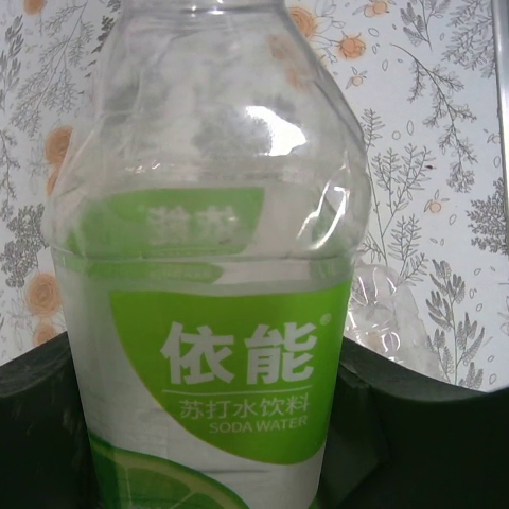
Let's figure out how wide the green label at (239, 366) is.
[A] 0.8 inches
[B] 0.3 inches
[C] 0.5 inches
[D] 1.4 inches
[D]
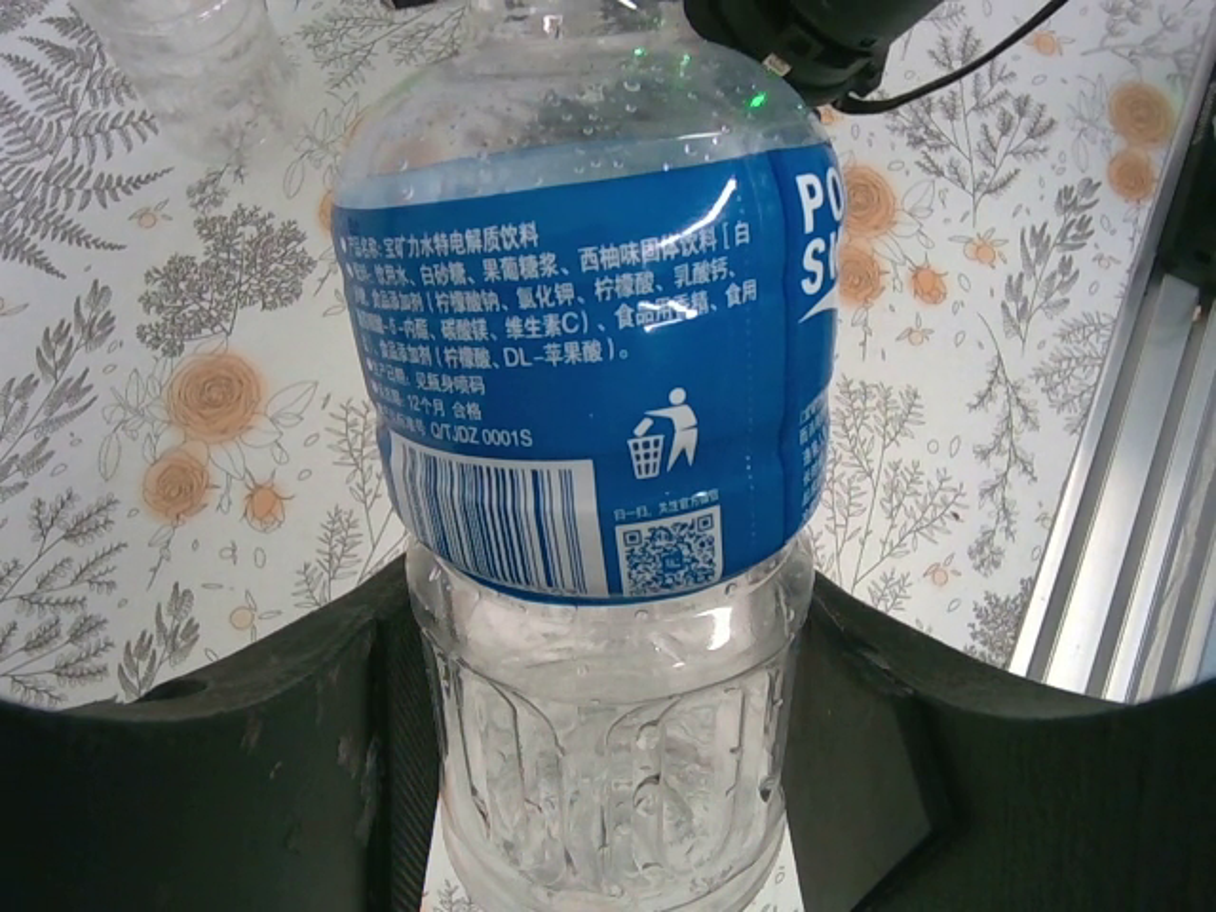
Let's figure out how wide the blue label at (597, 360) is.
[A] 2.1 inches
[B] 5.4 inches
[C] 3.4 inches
[A]
